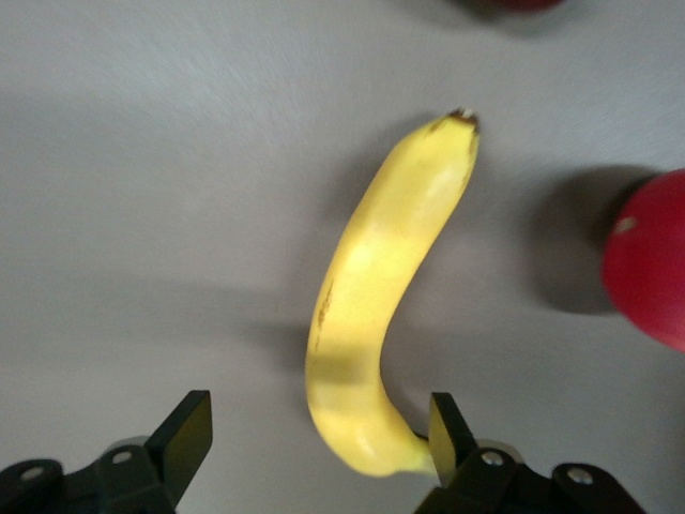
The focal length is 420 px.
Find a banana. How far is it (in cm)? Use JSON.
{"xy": [412, 195], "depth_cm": 16.7}
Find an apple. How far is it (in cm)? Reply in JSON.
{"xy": [643, 261], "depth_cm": 15.8}
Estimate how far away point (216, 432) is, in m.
0.248
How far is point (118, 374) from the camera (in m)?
0.240
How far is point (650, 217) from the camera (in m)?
0.160
